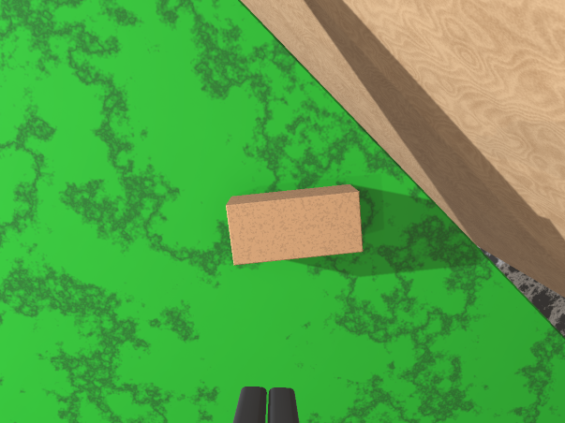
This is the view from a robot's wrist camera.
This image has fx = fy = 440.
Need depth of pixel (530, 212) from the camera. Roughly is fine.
513 millimeters.
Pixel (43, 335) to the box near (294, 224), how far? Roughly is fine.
293 millimeters.
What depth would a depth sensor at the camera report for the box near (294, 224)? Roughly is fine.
384 millimeters.
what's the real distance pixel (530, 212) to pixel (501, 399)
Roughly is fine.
216 millimeters.
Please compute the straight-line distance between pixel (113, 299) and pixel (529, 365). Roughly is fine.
451 millimeters.
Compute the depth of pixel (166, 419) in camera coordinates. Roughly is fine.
475 millimeters.
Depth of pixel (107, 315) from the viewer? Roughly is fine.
451 millimeters.
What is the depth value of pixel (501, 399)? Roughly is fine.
477 millimeters.
